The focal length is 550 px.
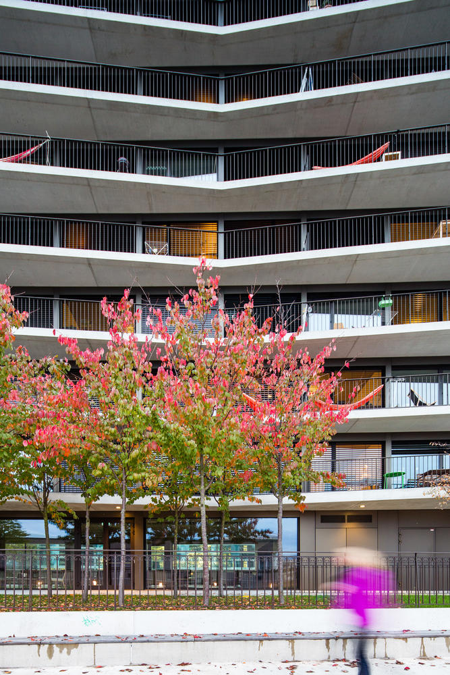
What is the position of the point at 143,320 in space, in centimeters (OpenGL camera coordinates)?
(-353, 74, -2381)

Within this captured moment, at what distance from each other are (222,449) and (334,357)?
11.5 meters

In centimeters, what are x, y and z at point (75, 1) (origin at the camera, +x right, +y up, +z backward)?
(-670, 1504, -2461)

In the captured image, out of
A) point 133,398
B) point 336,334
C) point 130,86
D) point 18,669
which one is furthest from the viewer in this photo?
point 130,86

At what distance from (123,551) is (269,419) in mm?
4645

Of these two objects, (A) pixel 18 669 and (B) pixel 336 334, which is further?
(B) pixel 336 334

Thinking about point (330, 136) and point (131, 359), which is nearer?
point (131, 359)

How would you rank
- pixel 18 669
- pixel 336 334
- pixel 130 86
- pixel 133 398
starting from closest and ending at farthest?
pixel 18 669 < pixel 133 398 < pixel 336 334 < pixel 130 86

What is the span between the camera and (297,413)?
1481 cm

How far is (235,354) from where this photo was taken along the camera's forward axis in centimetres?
1314

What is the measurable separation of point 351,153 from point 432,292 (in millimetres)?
7116

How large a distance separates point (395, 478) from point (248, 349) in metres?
11.5

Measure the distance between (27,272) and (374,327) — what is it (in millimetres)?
14243

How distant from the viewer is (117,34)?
23094 mm

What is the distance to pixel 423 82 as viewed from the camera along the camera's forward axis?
2141cm

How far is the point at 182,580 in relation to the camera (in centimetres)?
1388

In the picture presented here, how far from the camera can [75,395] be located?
46.5ft

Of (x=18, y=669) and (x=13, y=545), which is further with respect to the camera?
(x=13, y=545)

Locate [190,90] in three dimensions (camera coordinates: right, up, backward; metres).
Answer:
(-1.57, 11.28, -25.17)

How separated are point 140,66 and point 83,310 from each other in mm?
11242

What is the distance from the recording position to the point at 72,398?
554 inches

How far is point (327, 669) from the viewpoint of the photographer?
995 cm

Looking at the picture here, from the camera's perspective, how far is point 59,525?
21031 millimetres
